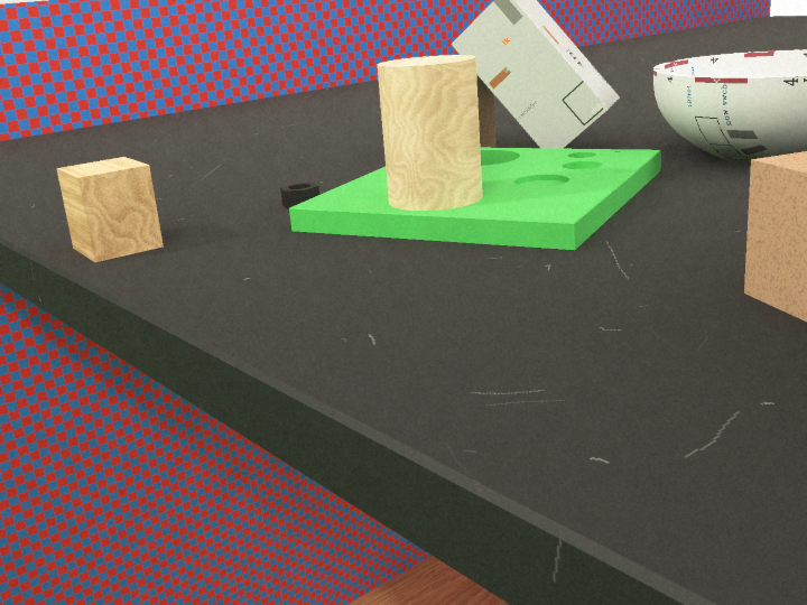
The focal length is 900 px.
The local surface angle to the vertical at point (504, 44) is 0°.
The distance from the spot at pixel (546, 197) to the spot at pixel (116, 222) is 20.2 cm.
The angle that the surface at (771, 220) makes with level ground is 90°.
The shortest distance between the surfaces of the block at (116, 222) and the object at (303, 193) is 7.8 cm.
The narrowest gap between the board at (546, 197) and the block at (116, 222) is 6.3 cm.
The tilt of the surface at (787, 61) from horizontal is 87°.
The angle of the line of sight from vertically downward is 70°.
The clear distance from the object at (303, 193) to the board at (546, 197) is 1.7 cm.
